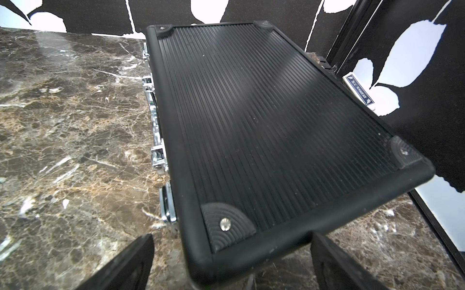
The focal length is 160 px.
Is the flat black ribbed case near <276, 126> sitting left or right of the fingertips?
Right.
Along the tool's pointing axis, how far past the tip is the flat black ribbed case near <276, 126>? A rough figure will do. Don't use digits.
Seventy-five millimetres.
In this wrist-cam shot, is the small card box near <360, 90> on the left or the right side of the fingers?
Right.
